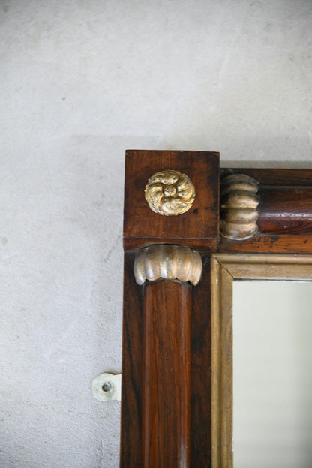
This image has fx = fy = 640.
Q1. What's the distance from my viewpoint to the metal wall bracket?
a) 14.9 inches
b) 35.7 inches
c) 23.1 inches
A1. c) 23.1 inches

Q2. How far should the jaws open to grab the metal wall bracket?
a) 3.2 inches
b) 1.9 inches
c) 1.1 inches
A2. c) 1.1 inches

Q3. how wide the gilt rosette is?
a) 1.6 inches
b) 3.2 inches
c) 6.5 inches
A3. a) 1.6 inches

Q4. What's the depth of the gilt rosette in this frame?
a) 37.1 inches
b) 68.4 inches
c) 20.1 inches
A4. c) 20.1 inches

